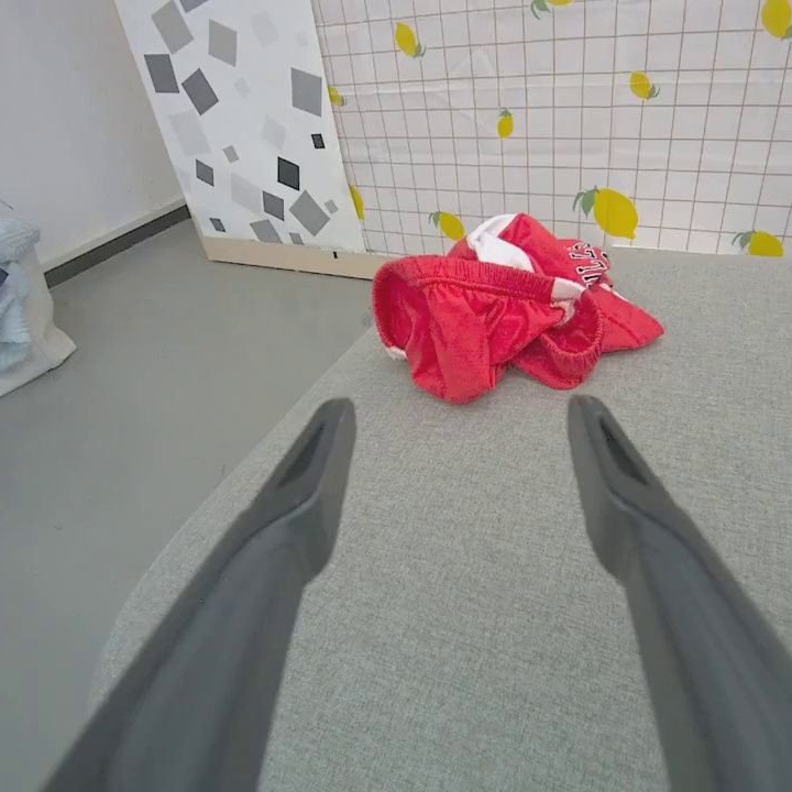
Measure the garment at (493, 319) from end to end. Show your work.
Real size ≈ 16.1 cm
Endpoints: (404, 358), (607, 270)
Apparent size = √((607 - 404)² + (358 - 270)²) = 221 px
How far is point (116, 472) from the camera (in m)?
0.93
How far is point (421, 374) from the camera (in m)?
0.36
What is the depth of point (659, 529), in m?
0.07
